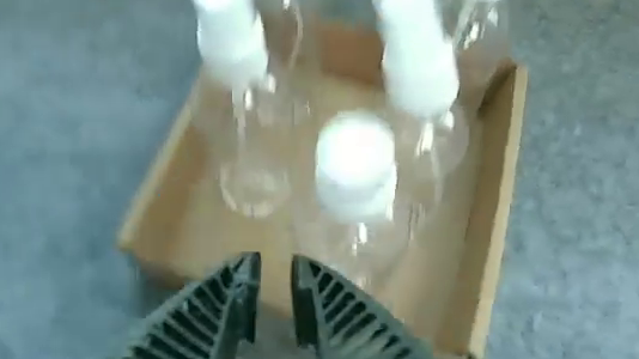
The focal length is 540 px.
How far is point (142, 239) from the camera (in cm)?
23.1
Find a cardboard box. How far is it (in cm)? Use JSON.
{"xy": [181, 230], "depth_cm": 26.3}
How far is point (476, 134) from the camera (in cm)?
29.5
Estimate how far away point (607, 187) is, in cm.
28.3
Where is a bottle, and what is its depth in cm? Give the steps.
Pixel: (244, 116)
Edges: (199, 86), (287, 84)
Span in pixels = sqrt((287 - 199)**2 + (86 - 84)**2) = 88 px
Actual span ~ 3.4 cm
Distance = focal length * actual span / span in pixels = 540 * 3.4 / 88 = 20.9 cm
